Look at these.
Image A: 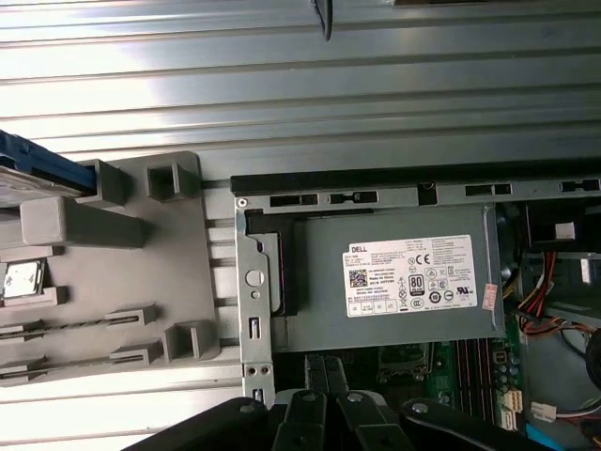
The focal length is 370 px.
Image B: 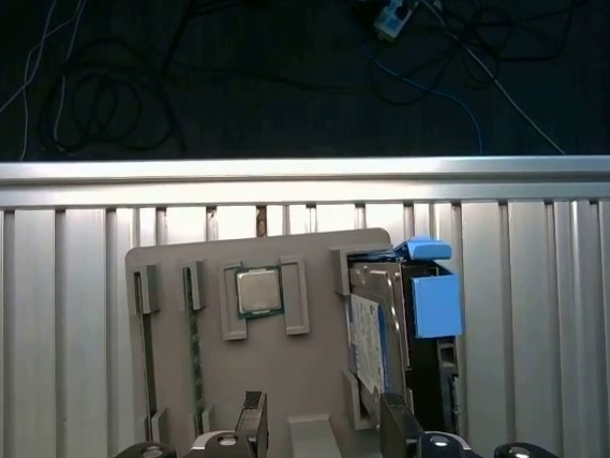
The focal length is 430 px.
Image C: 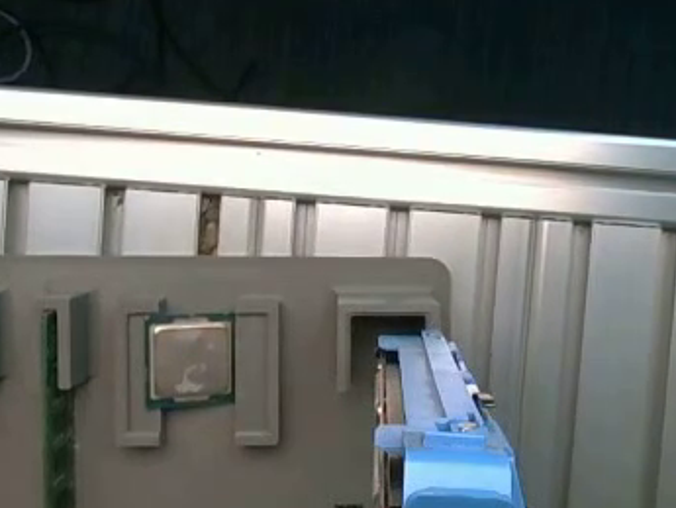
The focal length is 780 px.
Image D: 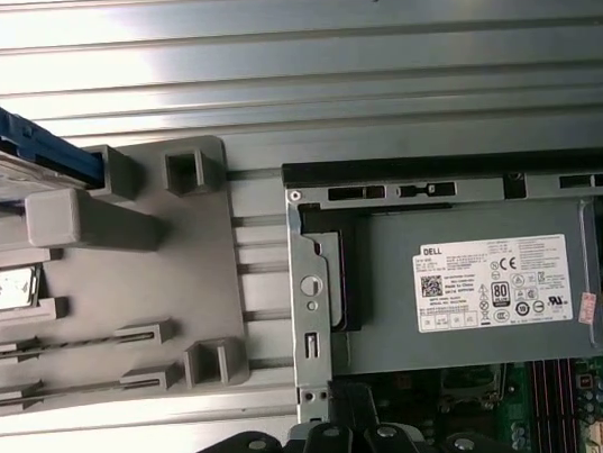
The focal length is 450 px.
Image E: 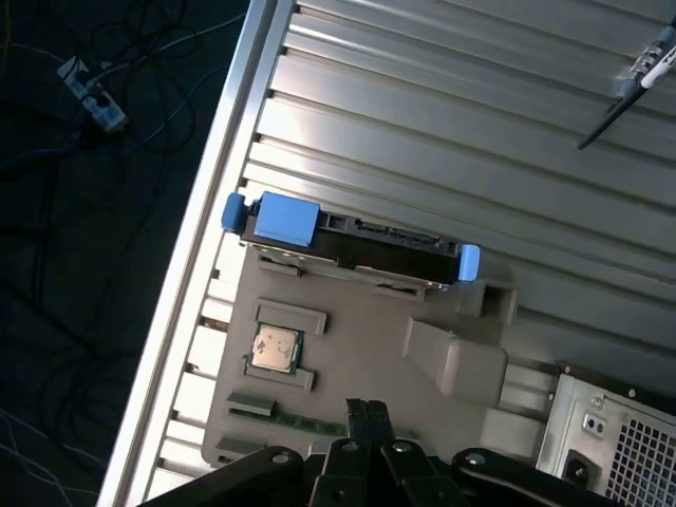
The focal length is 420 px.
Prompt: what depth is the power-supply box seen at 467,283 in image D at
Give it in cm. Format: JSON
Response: {"value_cm": 21}

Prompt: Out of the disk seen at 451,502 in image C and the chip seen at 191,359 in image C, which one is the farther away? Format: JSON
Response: {"value": "chip"}

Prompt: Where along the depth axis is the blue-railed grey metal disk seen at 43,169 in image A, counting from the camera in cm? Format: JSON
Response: {"value_cm": 27}

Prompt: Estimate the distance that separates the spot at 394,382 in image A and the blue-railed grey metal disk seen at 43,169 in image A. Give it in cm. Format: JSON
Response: {"value_cm": 34}

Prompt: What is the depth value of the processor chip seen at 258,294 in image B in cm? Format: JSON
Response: {"value_cm": 32}

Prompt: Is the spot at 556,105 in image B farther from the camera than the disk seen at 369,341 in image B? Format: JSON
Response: {"value": true}

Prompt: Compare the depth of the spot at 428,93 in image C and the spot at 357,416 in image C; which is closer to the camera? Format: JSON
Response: {"value": "spot at 357,416 in image C"}

